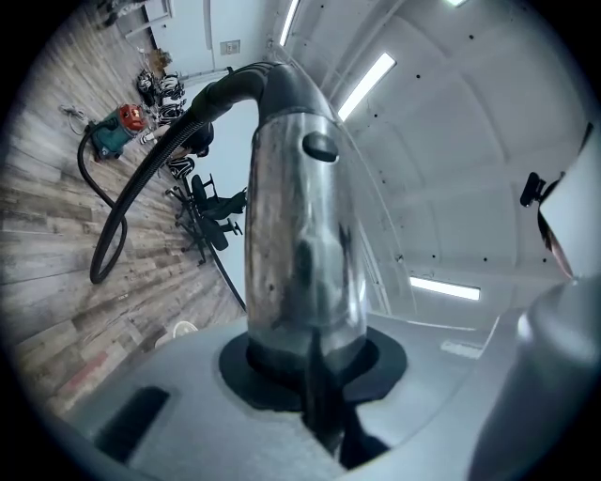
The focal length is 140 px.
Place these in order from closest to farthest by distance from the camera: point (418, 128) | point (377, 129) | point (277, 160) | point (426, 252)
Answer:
point (277, 160) < point (418, 128) < point (377, 129) < point (426, 252)

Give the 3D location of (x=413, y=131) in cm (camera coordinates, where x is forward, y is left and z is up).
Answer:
(161.5, -176.7, 172.5)

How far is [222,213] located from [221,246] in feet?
1.49

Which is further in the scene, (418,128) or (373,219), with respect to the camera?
(373,219)

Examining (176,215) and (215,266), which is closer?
(176,215)

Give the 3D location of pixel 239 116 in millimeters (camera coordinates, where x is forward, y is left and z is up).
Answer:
(2398, 1404, 2657)

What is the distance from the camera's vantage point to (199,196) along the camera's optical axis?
1741 millimetres

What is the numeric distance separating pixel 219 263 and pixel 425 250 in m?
4.13

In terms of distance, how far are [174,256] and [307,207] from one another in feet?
5.91

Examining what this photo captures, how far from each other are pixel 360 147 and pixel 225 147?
2810 mm

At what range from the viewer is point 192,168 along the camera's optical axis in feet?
6.42

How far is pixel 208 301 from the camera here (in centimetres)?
148.4

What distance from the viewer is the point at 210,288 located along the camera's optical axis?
1.70 meters

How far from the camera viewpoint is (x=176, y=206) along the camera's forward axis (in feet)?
5.27

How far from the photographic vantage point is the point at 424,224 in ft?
7.51

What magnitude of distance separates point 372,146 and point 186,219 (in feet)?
11.78

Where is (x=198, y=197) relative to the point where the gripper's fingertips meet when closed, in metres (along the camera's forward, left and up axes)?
(1.634, 1.533, 0.635)

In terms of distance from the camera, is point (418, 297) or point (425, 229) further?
point (418, 297)

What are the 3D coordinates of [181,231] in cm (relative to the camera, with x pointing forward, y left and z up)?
(156.8, 164.7, 8.4)

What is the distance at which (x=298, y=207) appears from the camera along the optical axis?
0.199 ft

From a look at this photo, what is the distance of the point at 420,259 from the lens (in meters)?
2.66

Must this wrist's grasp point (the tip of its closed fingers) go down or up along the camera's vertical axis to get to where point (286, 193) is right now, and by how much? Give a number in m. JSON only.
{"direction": "up", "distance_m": 0.073}

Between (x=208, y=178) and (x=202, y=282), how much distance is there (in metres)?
1.88

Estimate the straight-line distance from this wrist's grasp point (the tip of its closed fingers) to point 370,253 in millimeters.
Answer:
2905

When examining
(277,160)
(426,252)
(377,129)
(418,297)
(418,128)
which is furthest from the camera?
(418,297)

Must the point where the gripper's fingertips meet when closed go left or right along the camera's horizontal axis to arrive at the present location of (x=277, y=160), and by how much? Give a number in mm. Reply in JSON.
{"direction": "left", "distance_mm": 21}

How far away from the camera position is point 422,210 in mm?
2236
